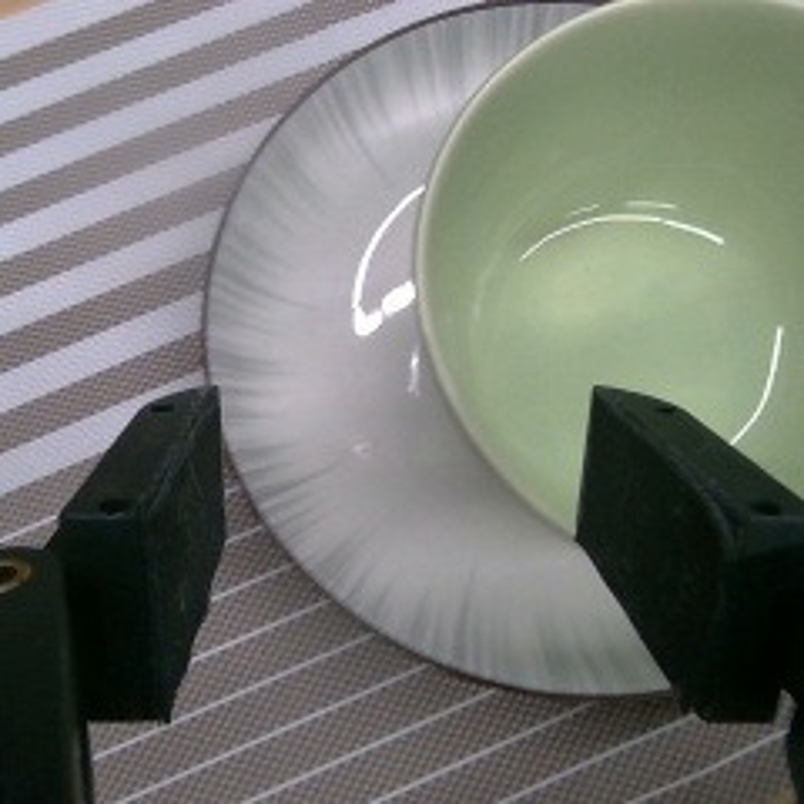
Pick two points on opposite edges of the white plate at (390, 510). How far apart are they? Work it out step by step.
Real size: about 16.2 cm
Edges: (379, 45), (454, 667)
Size in pixels = sqrt((454 - 379)^2 + (667 - 45)^2) = 627 px
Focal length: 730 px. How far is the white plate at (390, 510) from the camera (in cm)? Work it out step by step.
Depth = focal length * real size / size in pixels = 730 * 16.2 / 627 = 18.9 cm
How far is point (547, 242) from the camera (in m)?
0.199
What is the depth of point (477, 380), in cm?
19.9
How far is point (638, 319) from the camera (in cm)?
20.3
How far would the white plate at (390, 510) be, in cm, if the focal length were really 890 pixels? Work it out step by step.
Depth = focal length * real size / size in pixels = 890 * 16.2 / 627 = 23.0 cm
